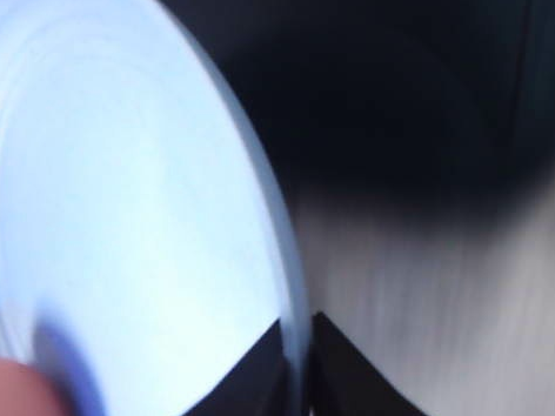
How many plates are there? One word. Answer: One
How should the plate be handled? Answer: Grip it gently by the rim and keep it steady so it doesn't slip.
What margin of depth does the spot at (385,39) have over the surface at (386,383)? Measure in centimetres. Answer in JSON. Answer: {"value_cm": 6.6}
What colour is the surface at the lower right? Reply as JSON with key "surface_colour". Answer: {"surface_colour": "grey"}
